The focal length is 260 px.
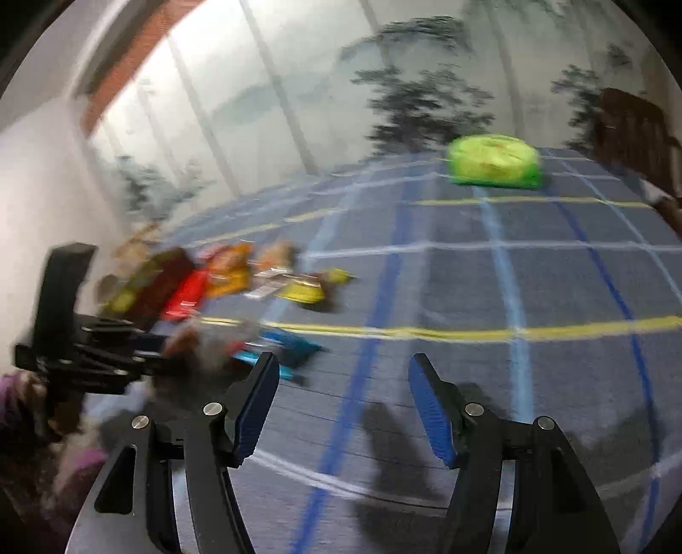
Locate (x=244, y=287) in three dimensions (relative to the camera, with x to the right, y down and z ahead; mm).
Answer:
(-116, -2, 296)

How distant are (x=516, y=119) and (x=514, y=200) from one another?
35.77 inches

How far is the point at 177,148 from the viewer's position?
49.26 inches

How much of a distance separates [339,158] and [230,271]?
978 millimetres

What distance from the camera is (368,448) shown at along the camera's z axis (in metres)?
0.12

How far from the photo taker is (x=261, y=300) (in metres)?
0.27

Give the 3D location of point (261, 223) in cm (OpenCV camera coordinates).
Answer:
(-15.2, -12.4, 46.8)

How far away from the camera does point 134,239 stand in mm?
1287

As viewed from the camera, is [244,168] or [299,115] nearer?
[299,115]

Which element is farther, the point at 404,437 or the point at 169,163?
the point at 169,163

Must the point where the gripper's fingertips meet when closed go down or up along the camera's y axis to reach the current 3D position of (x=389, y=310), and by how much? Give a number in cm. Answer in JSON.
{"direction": "up", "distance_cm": 2.1}

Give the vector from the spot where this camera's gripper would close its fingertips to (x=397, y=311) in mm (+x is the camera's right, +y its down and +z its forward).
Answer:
(41, -20, 68)

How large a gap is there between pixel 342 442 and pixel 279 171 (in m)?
1.32

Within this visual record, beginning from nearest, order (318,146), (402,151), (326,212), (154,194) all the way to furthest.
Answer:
(326,212)
(402,151)
(318,146)
(154,194)

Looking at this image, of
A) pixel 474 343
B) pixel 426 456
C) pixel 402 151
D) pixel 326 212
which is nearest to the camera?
pixel 426 456

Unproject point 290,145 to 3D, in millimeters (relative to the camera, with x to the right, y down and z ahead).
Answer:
(-245, -682, 1100)

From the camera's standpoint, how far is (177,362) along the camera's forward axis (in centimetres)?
19.7

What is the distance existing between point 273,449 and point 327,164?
119.7cm

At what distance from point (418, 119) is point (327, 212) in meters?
0.80

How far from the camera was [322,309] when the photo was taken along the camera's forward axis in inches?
8.90

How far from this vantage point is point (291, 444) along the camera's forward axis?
0.455 feet

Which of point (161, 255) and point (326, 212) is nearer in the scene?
point (326, 212)

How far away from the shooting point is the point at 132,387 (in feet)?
0.72

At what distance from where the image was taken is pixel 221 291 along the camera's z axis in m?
0.31

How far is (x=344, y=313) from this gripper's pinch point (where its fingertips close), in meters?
0.09

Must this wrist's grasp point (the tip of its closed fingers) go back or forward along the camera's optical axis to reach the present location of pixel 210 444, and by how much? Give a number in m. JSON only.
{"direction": "back", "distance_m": 0.074}

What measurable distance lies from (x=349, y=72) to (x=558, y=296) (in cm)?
109.0
